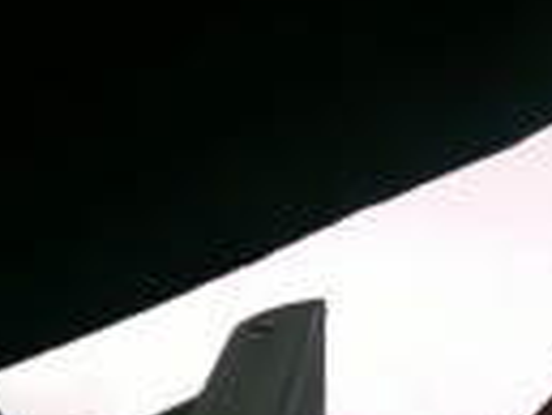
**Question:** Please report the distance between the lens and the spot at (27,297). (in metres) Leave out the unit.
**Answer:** 1.056

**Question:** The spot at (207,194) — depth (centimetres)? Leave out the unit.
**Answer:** 108.8

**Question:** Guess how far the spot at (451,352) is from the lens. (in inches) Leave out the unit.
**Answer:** 14.1

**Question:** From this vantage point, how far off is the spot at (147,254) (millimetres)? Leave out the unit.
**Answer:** 1093

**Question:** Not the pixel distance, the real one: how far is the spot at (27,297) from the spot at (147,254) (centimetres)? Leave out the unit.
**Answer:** 13.8

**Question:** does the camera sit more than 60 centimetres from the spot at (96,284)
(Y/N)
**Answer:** Y

